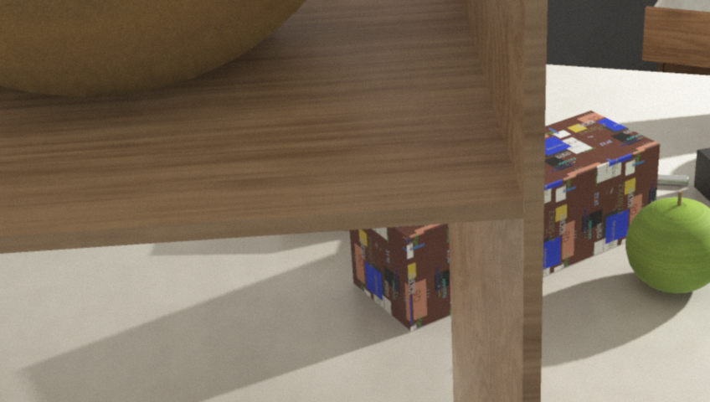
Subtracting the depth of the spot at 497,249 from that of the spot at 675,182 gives 20.7 in.
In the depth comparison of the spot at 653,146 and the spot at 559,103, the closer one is the spot at 653,146.
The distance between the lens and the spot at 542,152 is 13.1 in.
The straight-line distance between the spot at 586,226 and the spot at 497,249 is 17.6 in.
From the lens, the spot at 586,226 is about 33.2 in away.
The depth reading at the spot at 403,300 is 31.0 in.
